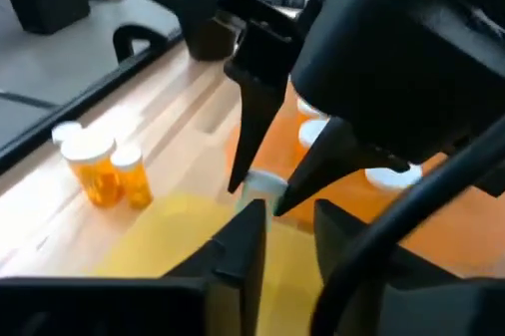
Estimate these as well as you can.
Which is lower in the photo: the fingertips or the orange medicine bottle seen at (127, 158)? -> In the photo, the fingertips appear lower than the orange medicine bottle seen at (127, 158).
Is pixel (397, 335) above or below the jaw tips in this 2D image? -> Pixel (397, 335) appears below the jaw tips in the 2D image.
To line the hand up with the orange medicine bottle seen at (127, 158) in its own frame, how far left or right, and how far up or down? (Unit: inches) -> It's 5.3 inches left and 1.7 inches down in the gripper's frame.
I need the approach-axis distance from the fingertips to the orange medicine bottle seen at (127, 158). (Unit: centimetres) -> 17.4 centimetres forward.
